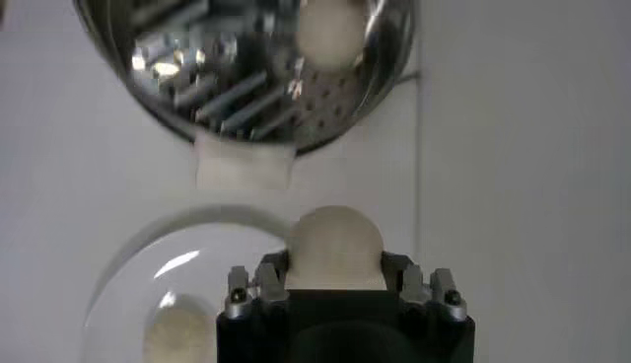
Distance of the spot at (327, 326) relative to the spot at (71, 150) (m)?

Around 0.463 m

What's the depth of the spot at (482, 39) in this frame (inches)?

Around 17.2 in

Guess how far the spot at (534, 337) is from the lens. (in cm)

Around 32.4 cm

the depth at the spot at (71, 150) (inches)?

Around 17.0 in

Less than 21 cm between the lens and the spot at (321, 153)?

No

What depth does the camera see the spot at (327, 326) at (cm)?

Around 13.3 cm

